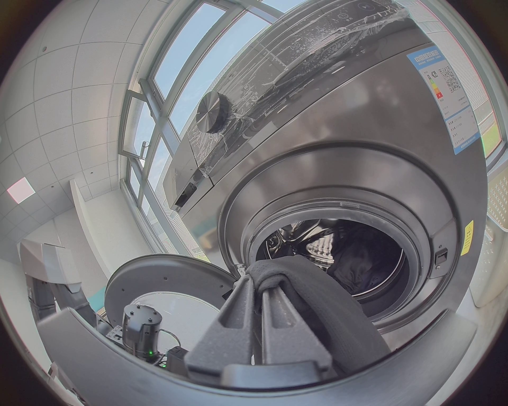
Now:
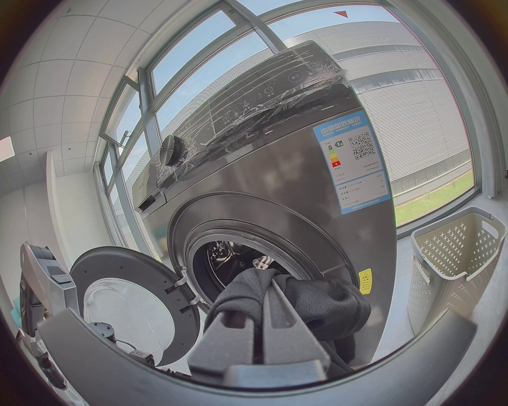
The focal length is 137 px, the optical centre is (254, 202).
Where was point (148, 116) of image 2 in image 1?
[162, 122]
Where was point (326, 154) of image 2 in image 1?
[428, 84]
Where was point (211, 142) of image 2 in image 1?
[282, 77]
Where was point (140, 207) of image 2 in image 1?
[177, 203]
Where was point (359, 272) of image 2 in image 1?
[465, 226]
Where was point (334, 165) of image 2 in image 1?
[438, 96]
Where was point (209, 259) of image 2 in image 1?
[268, 250]
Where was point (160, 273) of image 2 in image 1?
[215, 277]
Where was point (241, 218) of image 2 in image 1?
[337, 181]
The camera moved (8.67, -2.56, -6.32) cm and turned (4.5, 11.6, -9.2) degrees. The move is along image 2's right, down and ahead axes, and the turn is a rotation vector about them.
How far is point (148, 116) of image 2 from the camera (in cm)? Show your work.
Match in image 1: (162, 122)
Lens distortion: too large to triangulate
Depth by eye ≈ 121.5 cm
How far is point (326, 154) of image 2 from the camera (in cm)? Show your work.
Match in image 1: (428, 84)
Lens distortion: too large to triangulate
Depth by eye ≈ 14.3 cm
